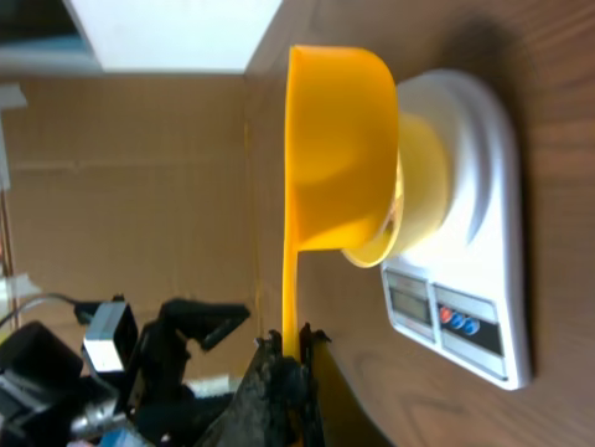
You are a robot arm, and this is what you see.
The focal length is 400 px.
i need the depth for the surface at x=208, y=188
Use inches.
40.9 in
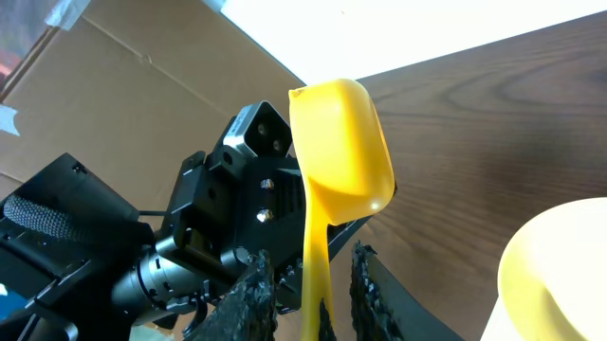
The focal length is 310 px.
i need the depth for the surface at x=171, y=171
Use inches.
31.3 in
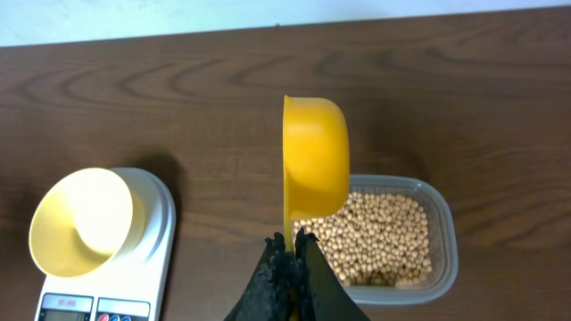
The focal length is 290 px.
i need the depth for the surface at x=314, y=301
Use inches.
2.4 in
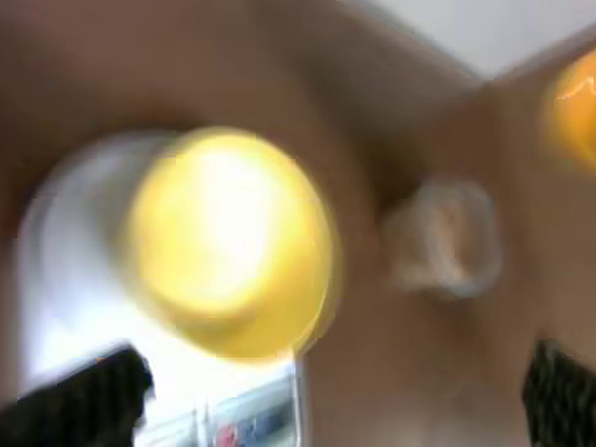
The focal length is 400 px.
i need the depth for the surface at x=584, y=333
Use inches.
28.6 in
